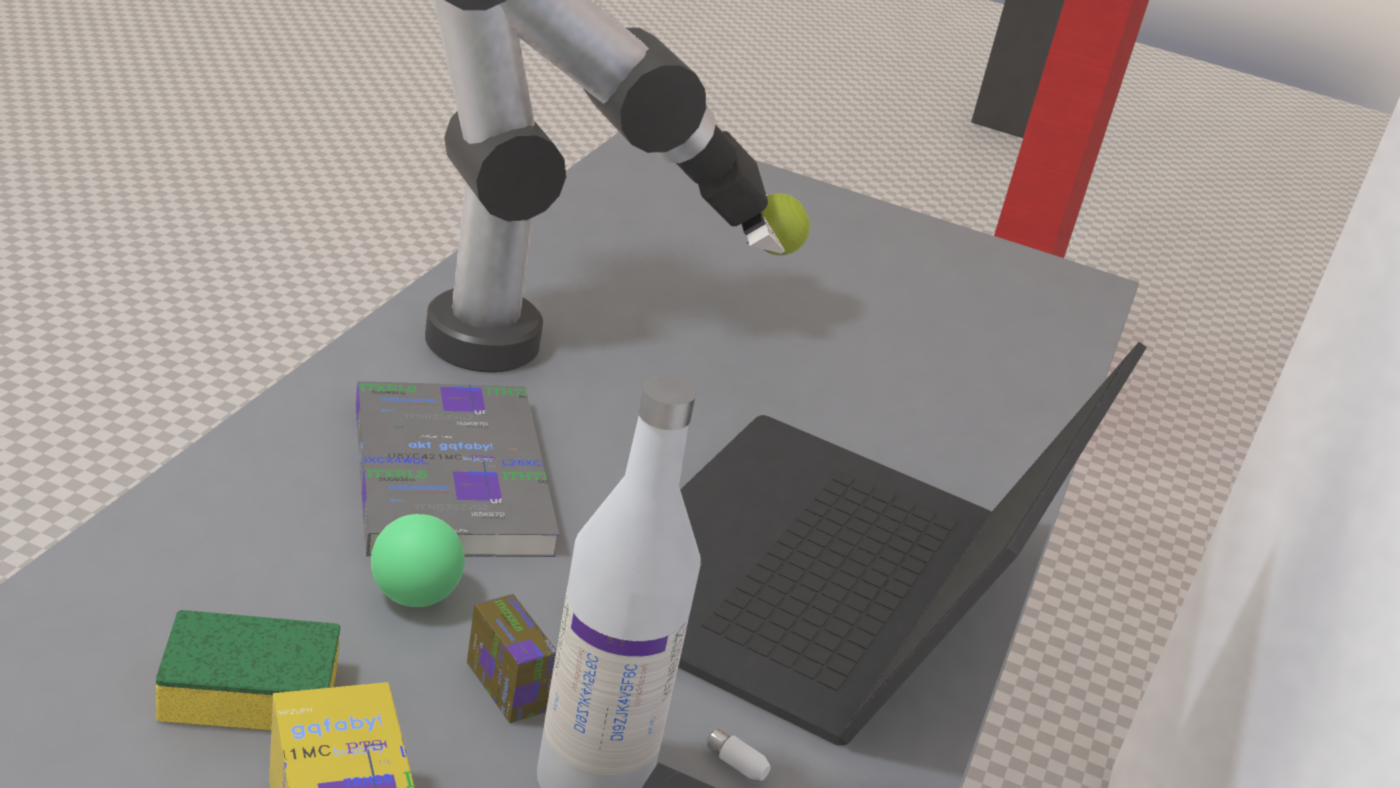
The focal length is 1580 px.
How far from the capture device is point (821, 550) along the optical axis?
127.2cm

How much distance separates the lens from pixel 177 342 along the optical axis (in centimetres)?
267.8

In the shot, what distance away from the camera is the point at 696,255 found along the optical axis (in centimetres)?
171.4

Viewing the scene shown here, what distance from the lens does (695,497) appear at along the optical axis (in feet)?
4.285

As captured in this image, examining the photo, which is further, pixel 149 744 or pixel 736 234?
pixel 736 234

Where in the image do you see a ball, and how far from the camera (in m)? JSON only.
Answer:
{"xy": [417, 560], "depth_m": 1.108}

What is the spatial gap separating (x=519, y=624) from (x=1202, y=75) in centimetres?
446.3

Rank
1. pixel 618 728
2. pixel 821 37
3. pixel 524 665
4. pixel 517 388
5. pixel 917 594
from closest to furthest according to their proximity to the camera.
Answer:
pixel 618 728, pixel 524 665, pixel 917 594, pixel 517 388, pixel 821 37

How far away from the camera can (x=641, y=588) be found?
0.910 meters

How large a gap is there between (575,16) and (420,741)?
0.601 m

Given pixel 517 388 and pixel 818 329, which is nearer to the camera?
pixel 517 388

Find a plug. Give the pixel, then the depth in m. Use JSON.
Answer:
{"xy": [739, 755], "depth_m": 1.056}

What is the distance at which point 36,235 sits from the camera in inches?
114.08

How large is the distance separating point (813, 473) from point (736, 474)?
7.1 cm

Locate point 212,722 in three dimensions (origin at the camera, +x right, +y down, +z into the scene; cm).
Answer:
(-31.2, 21.0, 101.3)

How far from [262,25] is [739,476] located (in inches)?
119.34

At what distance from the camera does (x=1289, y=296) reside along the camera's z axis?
3.661 metres

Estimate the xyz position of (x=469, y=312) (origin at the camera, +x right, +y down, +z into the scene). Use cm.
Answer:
(-20.8, -7.4, 142.8)

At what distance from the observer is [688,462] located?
137.0 cm
